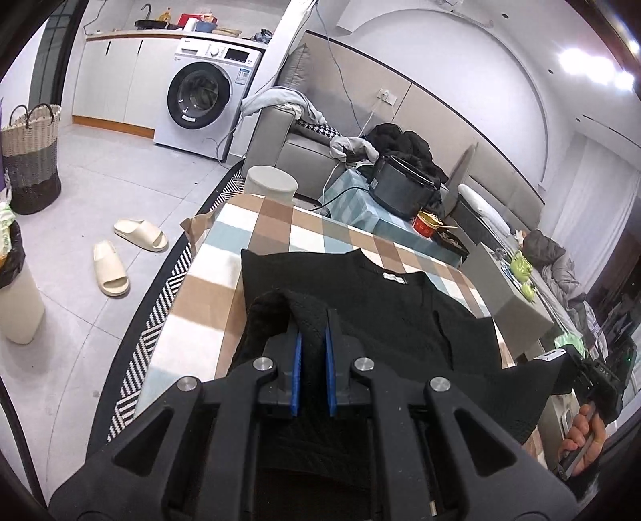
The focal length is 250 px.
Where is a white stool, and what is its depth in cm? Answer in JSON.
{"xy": [270, 182], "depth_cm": 133.6}
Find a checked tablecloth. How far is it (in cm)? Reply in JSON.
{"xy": [280, 224], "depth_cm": 50.9}
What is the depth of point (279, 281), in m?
0.36
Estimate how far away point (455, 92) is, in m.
1.86
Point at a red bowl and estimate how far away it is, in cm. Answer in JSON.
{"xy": [426, 224], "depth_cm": 110.3}
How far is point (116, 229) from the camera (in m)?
0.86
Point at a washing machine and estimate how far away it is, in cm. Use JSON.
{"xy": [204, 95], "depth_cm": 142.3}
